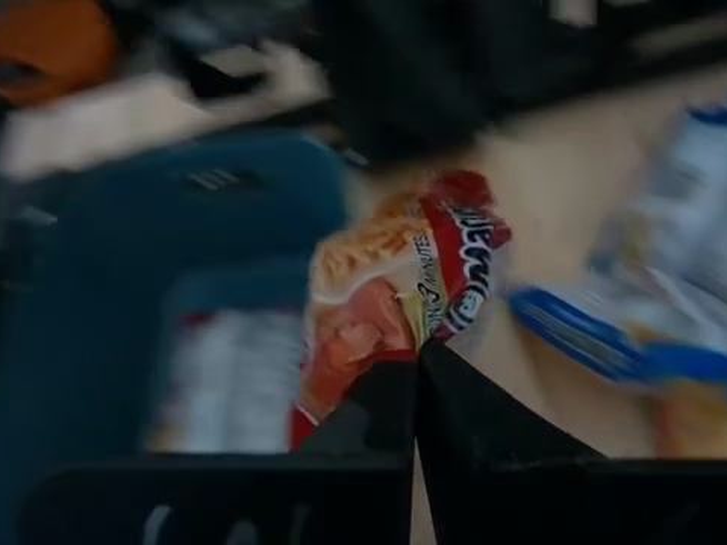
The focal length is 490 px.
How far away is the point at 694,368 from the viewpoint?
24.7 cm

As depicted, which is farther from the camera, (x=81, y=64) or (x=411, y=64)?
(x=81, y=64)

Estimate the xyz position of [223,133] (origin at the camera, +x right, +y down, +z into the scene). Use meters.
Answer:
(-0.127, -0.126, 0.448)

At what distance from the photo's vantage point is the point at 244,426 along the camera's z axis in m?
0.33

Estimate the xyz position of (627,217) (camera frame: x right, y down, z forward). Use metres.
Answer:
(0.176, -0.037, 0.319)

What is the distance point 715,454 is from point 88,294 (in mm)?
366

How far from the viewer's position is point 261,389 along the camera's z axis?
335 millimetres

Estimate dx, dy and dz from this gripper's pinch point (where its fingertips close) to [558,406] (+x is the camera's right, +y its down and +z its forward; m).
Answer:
(0.107, 0.063, 0.189)

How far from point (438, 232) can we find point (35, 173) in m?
0.50

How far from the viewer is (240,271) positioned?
384 mm

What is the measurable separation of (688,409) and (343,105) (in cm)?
31.0

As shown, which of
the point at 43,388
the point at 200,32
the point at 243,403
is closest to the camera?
the point at 200,32

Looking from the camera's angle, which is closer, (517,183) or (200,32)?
(200,32)

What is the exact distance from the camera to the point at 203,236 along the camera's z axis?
0.36 metres

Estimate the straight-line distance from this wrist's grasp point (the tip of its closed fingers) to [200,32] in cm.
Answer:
17.4

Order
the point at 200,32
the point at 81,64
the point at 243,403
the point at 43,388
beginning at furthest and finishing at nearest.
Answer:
the point at 81,64
the point at 243,403
the point at 43,388
the point at 200,32

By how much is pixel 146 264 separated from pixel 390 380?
310 millimetres

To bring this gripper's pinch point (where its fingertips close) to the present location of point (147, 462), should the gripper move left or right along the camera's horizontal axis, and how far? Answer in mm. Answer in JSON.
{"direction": "left", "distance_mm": 29}

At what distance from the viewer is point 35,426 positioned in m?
0.26

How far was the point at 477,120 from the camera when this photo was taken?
38.8 cm

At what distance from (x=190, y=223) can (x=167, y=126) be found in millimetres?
178

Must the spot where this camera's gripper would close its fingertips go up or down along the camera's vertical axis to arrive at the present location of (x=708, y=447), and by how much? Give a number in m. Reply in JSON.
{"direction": "down", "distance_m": 0.072}

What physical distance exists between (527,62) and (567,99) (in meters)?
0.05

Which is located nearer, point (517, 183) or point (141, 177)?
point (141, 177)

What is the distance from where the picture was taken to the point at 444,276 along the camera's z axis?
0.11m

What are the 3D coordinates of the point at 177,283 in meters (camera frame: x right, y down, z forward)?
(-0.142, 0.009, 0.379)

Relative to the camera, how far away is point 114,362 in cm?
32.3
